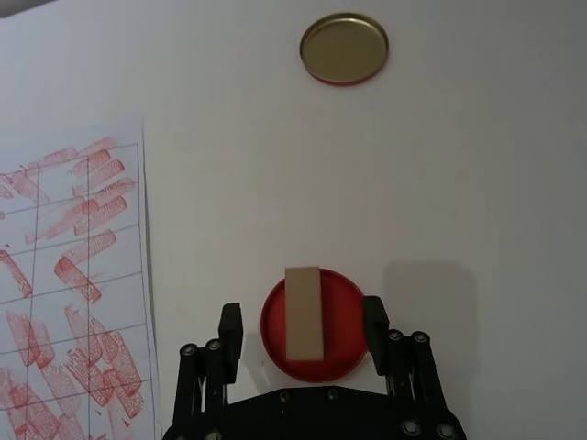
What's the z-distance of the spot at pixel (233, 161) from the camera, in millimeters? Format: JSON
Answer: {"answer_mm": 251}
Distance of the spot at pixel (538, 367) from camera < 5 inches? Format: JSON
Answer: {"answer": false}
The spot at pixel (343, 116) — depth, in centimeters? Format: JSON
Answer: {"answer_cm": 25.2}
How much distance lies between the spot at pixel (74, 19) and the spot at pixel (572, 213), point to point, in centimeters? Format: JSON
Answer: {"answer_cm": 40.0}
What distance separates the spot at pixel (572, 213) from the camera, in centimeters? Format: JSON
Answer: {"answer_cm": 21.7}
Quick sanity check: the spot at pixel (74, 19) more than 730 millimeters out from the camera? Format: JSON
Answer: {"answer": false}
